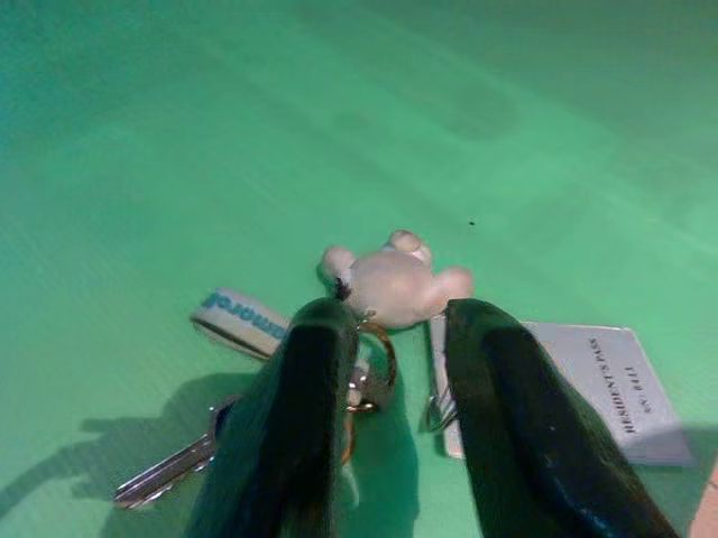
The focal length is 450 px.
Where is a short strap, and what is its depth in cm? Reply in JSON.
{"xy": [238, 318], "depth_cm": 15.0}
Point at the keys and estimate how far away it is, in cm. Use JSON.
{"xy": [203, 454], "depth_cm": 12.7}
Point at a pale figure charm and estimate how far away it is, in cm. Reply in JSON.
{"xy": [394, 280], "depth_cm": 14.5}
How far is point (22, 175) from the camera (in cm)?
19.6
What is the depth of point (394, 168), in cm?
21.5
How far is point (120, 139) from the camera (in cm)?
21.5
